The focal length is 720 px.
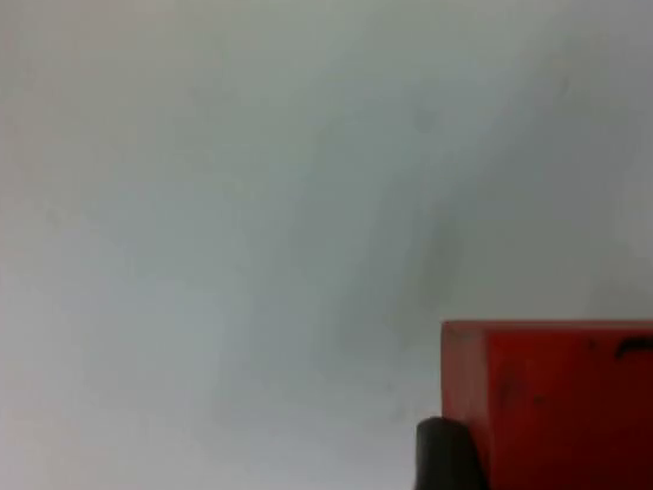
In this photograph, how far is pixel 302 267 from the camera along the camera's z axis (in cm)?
20.9

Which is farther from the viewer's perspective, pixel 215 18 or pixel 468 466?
pixel 215 18

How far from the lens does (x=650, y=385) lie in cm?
9.7

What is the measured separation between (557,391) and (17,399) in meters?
0.16

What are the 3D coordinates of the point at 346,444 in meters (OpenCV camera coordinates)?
(0.006, 0.056, 0.201)

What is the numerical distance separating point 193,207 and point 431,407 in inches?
3.56

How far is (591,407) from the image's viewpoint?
0.10m

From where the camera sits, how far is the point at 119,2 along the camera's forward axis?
0.22 meters

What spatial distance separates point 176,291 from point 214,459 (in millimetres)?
50

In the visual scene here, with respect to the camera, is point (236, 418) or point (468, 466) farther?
point (236, 418)

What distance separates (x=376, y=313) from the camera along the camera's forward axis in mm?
206

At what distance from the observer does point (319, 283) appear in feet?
0.68

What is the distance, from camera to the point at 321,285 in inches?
8.19

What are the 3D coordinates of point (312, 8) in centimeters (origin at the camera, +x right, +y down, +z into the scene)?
(-0.4, -7.0, 22.0)

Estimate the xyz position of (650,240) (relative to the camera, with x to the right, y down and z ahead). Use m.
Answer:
(0.093, -0.001, 0.206)

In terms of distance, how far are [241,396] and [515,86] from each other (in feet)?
0.40

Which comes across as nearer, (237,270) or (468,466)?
(468,466)

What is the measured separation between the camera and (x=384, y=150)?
213 mm

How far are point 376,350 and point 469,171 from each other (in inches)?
2.32

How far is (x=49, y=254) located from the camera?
0.699 ft
